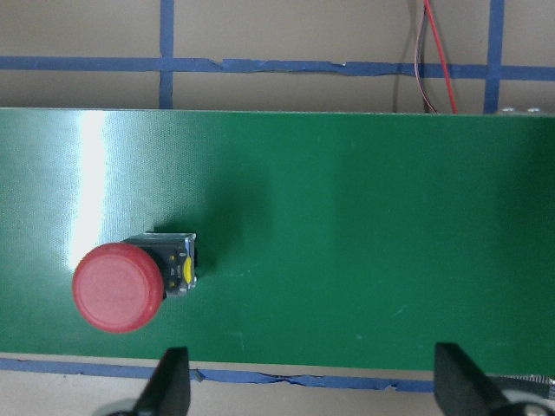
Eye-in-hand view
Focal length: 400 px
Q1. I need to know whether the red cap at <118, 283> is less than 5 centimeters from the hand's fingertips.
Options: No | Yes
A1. No

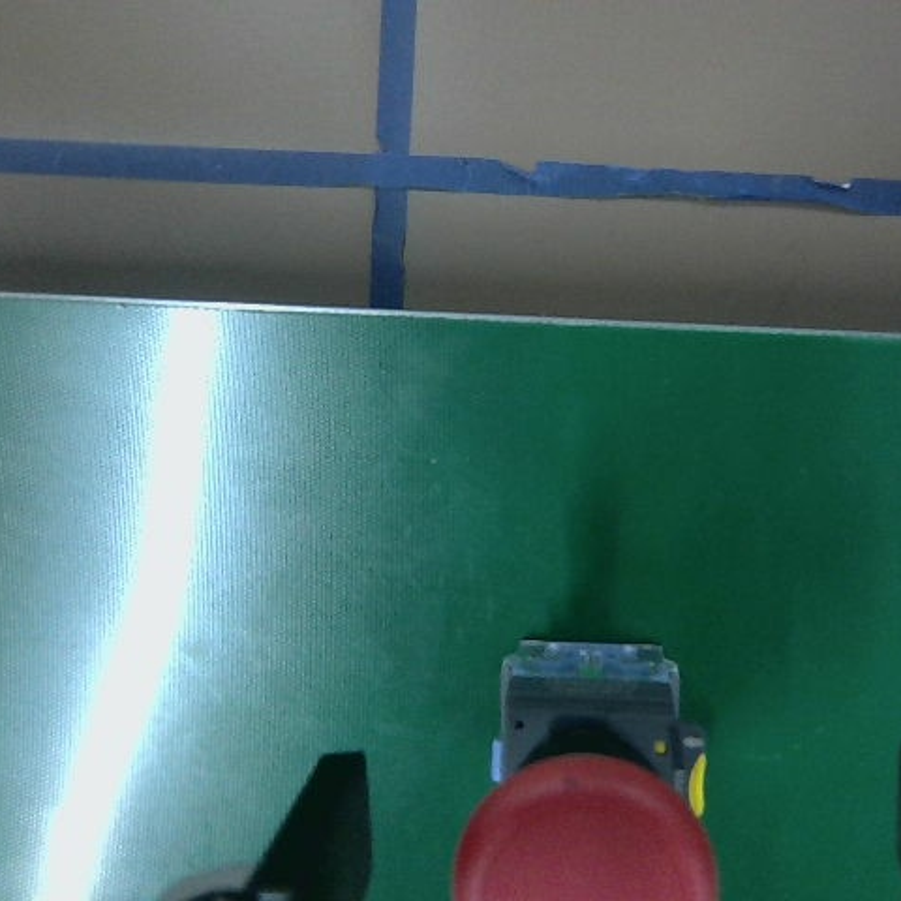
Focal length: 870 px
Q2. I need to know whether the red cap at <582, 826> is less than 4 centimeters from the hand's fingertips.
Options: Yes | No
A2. Yes

